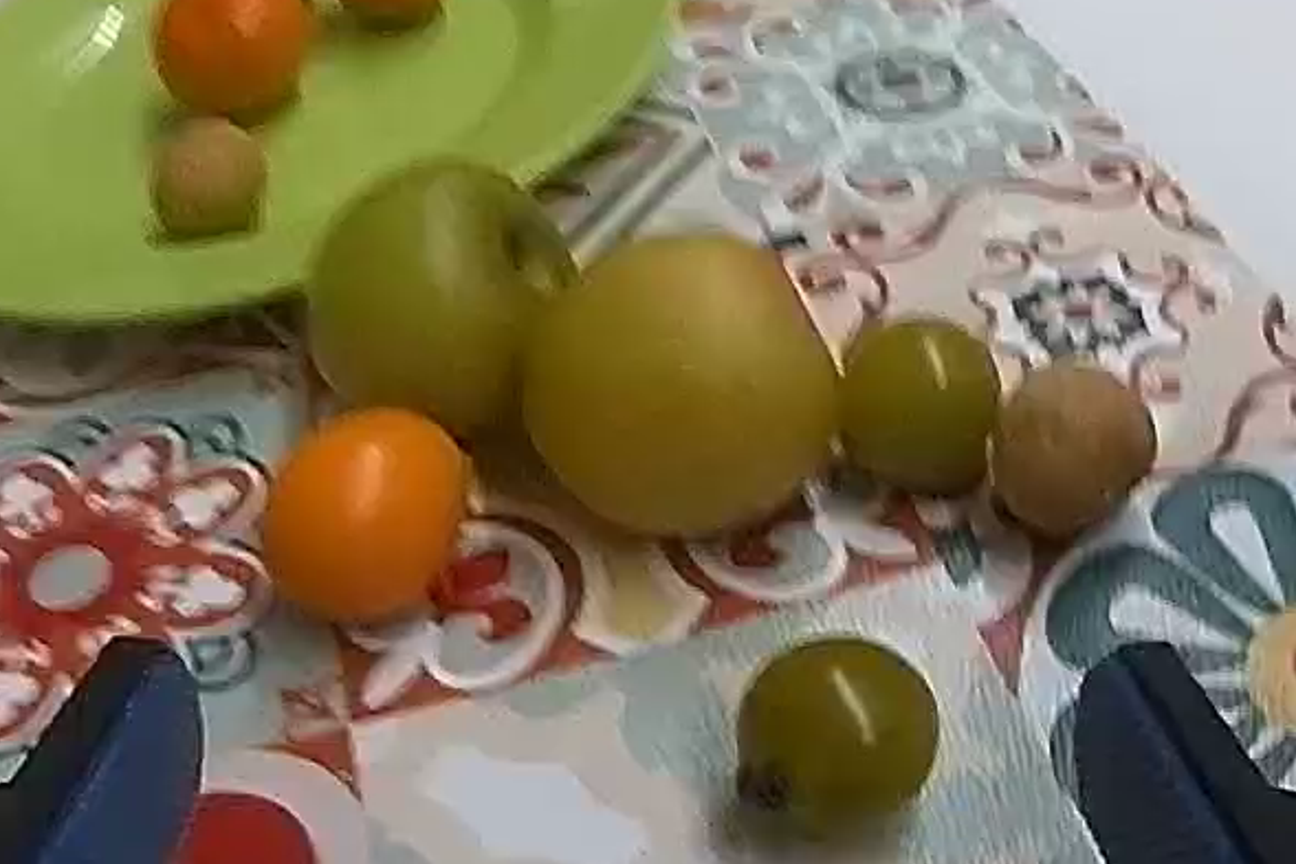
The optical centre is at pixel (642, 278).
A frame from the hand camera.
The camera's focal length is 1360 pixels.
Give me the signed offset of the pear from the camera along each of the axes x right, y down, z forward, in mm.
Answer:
7, 12, 204
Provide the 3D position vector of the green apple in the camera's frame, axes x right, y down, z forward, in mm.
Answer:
-34, -1, 226
